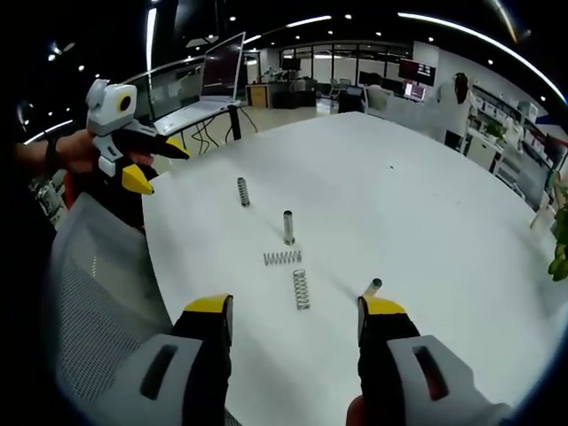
[request] I want to know how far the surface at x=260, y=71 is from the camera. Use meters.
[reply] 4.43
[request] Which is nearest the camera out of the surface at x=327, y=122 and the surface at x=303, y=65?
[reply] surface at x=327, y=122
[request] the depth at the surface at x=159, y=110? Use meters.
[reply] 3.93
[request] Checking: how far is the surface at x=359, y=106 from my camera right now? Use meters.
[reply] 3.62
[request] Determine whether the surface at x=447, y=209 is positioned at a distance of less than 0.5 metres from the camera. Return a boolean.
[reply] true
[request] Find the depth of the surface at x=433, y=186. Use meters.
[reply] 0.40
[request] how far is it the surface at x=359, y=106 to the surface at x=447, y=209
Use meters.
[reply] 4.34
[request] How much is the distance from the surface at x=303, y=65 to the surface at x=433, y=186? Use meters.
[reply] 6.11
